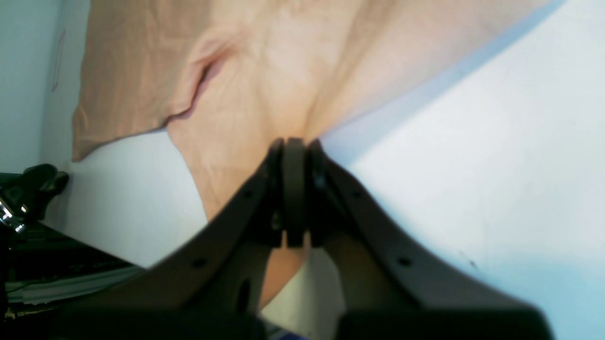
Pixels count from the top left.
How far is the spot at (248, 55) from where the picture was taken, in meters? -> roughly 0.148 m
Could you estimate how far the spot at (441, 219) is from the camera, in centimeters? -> roughly 8.7 cm
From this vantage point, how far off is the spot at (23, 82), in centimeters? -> roughly 58.2 cm
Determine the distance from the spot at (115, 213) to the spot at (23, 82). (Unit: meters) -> roughly 0.601 m
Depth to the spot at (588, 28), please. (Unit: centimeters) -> roughly 6.8 cm
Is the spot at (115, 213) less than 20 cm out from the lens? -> nope
